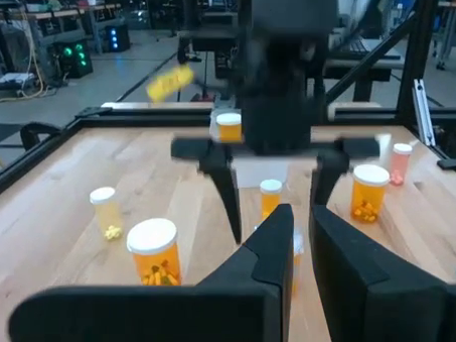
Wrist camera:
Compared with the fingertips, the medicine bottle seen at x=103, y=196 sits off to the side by 0.20 metres to the left.
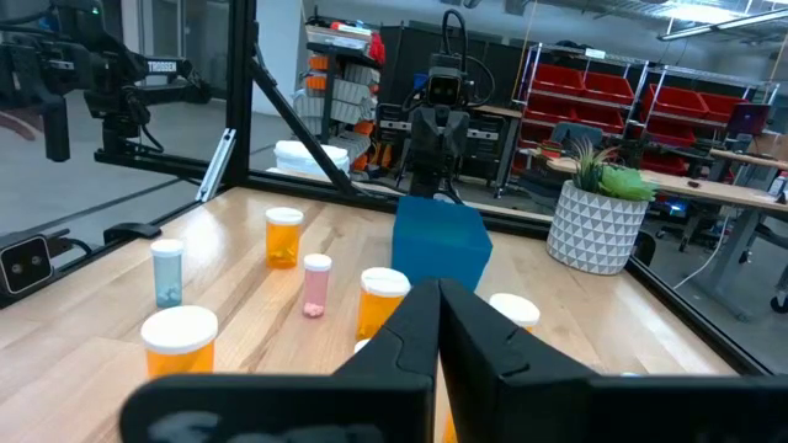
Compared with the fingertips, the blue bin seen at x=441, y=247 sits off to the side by 0.04 metres to the right.
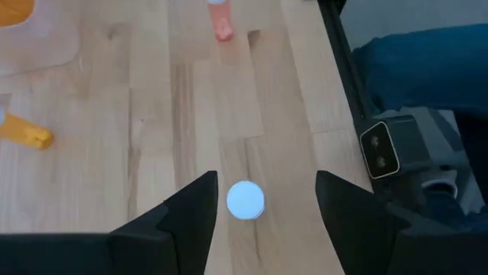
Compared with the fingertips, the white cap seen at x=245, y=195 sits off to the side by 0.01 metres to the left.
